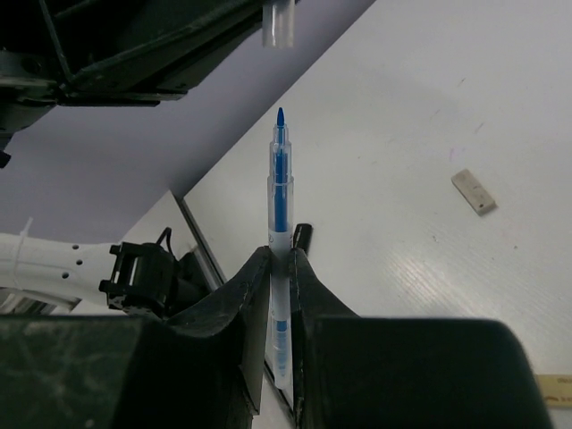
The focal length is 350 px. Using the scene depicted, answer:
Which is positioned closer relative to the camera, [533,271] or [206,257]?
[533,271]

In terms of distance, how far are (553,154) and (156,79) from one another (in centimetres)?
39.3

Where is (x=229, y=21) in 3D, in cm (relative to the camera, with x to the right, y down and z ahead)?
(-2.0, -5.9, 10.8)

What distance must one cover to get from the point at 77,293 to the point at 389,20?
645mm

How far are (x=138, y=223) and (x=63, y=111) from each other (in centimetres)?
25.4

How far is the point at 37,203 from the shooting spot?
0.609 metres

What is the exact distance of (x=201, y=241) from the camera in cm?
59.9

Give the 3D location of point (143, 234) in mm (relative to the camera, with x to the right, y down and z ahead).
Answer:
(-300, 45, 697)

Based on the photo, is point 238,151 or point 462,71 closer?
point 462,71

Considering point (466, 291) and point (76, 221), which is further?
point (76, 221)

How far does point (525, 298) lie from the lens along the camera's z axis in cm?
31.2

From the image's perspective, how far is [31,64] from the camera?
0.405 feet

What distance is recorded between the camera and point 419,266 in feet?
1.245

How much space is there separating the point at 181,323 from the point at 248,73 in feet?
2.219

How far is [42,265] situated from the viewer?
382 mm

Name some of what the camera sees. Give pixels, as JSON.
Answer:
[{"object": "clear-bodied blue pen", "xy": [280, 169]}]

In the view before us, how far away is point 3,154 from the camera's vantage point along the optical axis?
0.785 feet

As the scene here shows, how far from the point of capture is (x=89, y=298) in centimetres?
40.7
